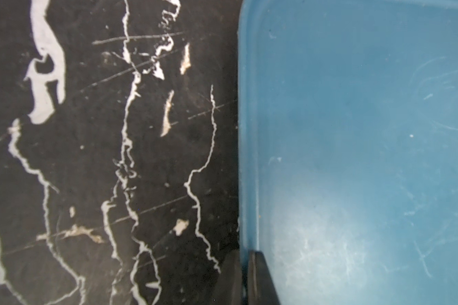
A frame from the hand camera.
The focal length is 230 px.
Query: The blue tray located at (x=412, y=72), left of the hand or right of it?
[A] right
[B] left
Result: [A]
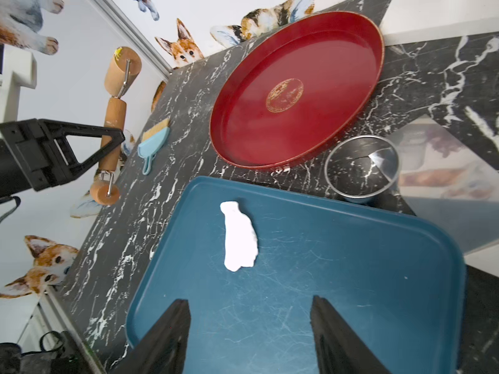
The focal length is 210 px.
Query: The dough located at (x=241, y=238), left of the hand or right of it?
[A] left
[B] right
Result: [A]
